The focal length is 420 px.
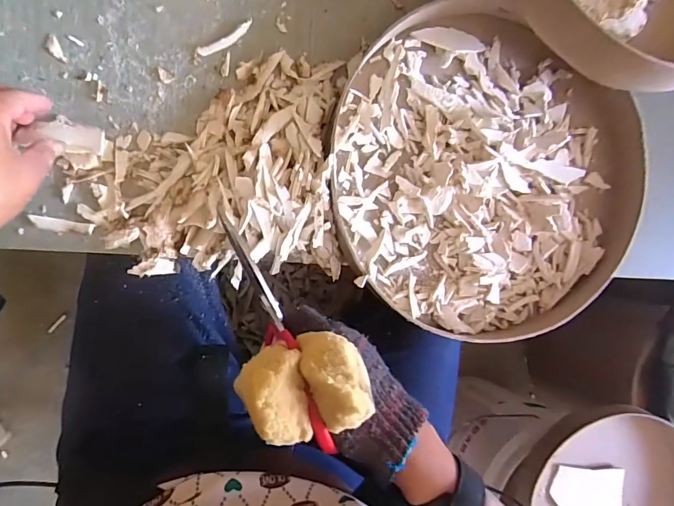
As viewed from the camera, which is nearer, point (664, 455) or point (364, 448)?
point (364, 448)

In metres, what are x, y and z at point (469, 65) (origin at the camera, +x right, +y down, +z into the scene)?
(0.125, -0.177, 0.400)

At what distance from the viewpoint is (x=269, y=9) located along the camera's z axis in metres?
0.37

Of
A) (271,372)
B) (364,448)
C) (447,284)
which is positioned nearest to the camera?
(271,372)

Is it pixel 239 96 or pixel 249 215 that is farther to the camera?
pixel 239 96

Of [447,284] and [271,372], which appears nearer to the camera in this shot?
[271,372]

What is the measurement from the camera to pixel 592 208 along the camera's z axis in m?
0.44

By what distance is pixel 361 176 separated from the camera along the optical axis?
38.4 cm

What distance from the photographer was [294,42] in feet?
1.24

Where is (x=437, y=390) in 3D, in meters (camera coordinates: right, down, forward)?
(0.108, 0.149, 0.456)

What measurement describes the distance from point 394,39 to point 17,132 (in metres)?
0.33

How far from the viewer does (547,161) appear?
1.354ft

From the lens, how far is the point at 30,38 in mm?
334

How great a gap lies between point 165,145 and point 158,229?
0.238ft

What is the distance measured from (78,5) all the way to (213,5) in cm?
11.1

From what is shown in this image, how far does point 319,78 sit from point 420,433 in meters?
0.30

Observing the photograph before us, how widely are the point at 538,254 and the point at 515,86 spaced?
6.42 inches

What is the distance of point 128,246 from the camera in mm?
360

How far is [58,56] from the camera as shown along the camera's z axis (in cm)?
33.9

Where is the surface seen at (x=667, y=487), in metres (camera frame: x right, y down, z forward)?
(0.505, 0.360, 0.655)

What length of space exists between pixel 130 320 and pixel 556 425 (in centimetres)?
60.9

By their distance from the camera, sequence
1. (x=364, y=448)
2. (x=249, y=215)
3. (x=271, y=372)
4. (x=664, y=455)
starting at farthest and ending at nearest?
(x=664, y=455), (x=249, y=215), (x=364, y=448), (x=271, y=372)

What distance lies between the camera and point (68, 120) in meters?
0.34
